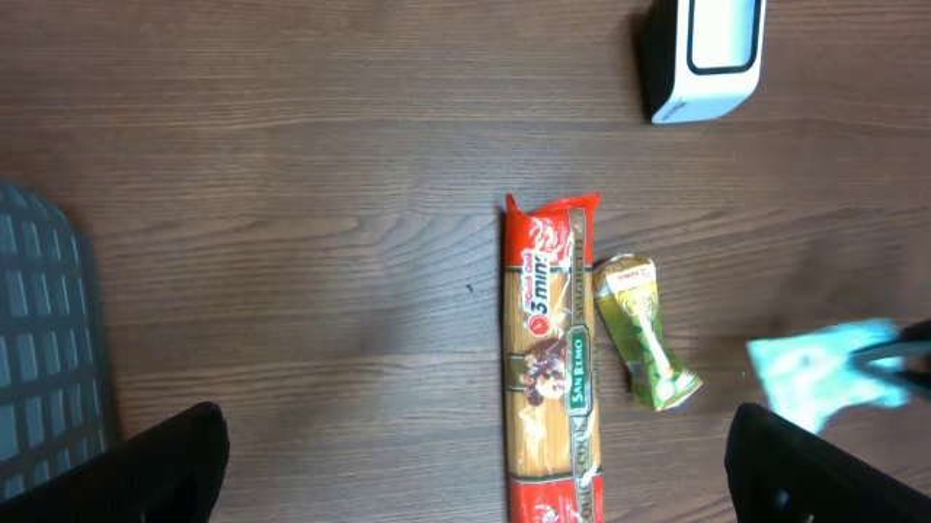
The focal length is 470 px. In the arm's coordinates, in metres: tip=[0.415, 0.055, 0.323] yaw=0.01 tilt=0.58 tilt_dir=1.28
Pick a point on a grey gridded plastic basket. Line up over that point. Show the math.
Grey gridded plastic basket: at (56, 406)
Going straight down, the gripper lands at: (394, 336)
Gap right in the picture ≈ -0.205 m
Gap up in the picture ≈ -0.037 m
Picture right, in the arm's axes = (cos(yaw), sin(yaw)) = (cos(0.01), sin(0.01)) = (1.000, 0.010)
Picture up, in the arm's axes = (-sin(yaw), cos(yaw)) = (-0.010, 1.000)
Move = gap right · picture right + gap up · picture up = -0.205 · (1.000, 0.010) + (-0.037) · (-0.010, 1.000) = (-0.205, -0.039) m
Goal = tip + move = (0.415, 0.055) + (-0.205, -0.039) = (0.210, 0.016) m
Distance to move = √((-0.205)² + (-0.039)²) = 0.209 m
Lined up to begin with (within 0.02 m)? 0.209 ≥ 0.02, so no
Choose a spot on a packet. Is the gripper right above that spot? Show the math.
Packet: at (664, 379)
Going straight down, the gripper lands at: (394, 336)
Gap right in the picture ≈ 0.224 m
Gap up in the picture ≈ -0.033 m
Picture right, in the arm's axes = (cos(yaw), sin(yaw)) = (cos(0.01), sin(0.01)) = (1.000, 0.010)
Picture up, in the arm's axes = (-sin(yaw), cos(yaw)) = (-0.010, 1.000)
Move = gap right · picture right + gap up · picture up = 0.224 · (1.000, 0.010) + (-0.033) · (-0.010, 1.000) = (0.224, -0.031) m
Goal = tip + move = (0.415, 0.055) + (0.224, -0.031) = (0.639, 0.024) m
Distance to move = √(0.224² + (-0.031)²) = 0.226 m
Lined up (within 0.02 m)? 0.226 ≥ 0.02, so no
